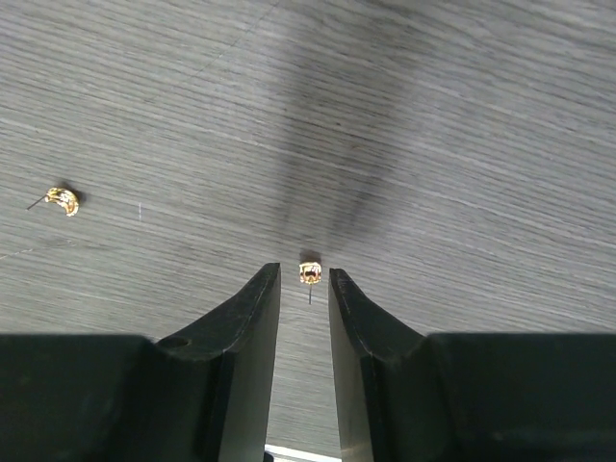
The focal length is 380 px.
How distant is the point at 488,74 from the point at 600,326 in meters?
0.140

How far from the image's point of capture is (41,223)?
0.163 meters

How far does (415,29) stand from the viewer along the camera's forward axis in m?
0.111

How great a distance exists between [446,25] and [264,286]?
95mm

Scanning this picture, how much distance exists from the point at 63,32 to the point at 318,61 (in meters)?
0.081

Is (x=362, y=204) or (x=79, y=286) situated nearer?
(x=362, y=204)

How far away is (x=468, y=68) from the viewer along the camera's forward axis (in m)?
0.116

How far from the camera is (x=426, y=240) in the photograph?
0.509ft

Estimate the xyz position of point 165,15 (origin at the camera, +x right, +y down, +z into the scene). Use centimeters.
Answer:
(-4.4, -6.5, 11.3)

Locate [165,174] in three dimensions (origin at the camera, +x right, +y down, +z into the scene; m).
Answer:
(-0.056, -0.022, 0.145)

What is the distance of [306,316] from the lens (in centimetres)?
18.7

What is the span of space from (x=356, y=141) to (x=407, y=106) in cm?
2.1

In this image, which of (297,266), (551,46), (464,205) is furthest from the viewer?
(297,266)

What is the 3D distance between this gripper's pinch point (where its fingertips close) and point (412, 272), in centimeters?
5.1

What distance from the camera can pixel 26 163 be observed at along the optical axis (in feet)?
0.477

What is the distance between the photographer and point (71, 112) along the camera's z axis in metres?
0.132

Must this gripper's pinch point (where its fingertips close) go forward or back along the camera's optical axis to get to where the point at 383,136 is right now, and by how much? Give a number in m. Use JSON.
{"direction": "back", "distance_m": 0.018}

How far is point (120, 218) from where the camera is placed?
0.521ft

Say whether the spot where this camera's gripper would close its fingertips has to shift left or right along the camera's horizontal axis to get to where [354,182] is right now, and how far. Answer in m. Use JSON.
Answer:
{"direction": "right", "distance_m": 0.020}

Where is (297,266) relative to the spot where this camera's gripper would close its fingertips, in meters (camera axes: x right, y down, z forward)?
(-0.002, -0.002, 0.019)

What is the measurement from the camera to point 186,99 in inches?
5.03

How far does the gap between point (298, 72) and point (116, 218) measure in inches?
3.87

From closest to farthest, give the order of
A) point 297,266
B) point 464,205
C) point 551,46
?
point 551,46
point 464,205
point 297,266

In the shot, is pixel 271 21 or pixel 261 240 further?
pixel 261 240

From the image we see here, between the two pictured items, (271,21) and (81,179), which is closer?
(271,21)

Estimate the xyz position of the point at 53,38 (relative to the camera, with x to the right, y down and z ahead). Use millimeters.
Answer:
(-82, -61, 119)
